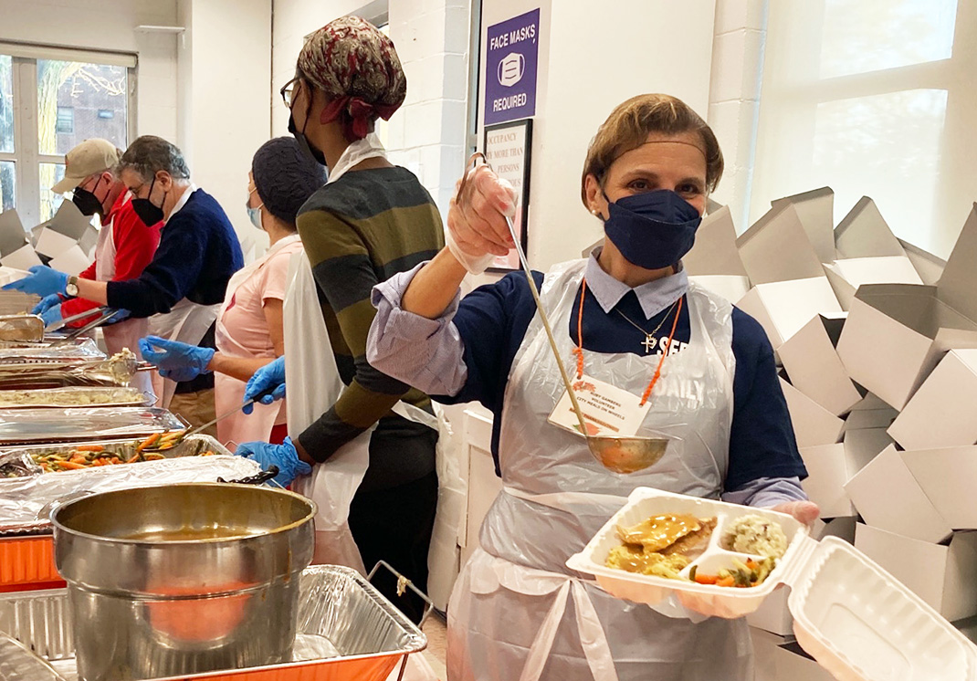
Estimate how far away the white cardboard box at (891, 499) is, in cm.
170.5
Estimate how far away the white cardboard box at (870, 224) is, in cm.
207.4
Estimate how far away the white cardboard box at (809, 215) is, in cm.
209.0
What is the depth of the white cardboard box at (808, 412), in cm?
189.6
